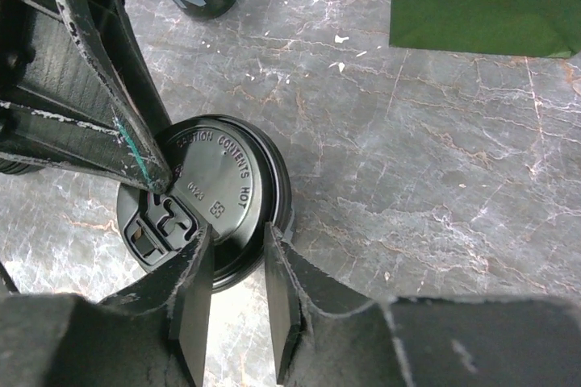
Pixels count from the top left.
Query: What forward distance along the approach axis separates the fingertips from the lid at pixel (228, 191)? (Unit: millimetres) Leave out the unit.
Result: 20
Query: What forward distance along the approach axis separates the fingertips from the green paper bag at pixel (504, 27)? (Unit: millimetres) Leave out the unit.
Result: 129
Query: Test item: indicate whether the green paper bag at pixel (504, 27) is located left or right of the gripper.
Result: right
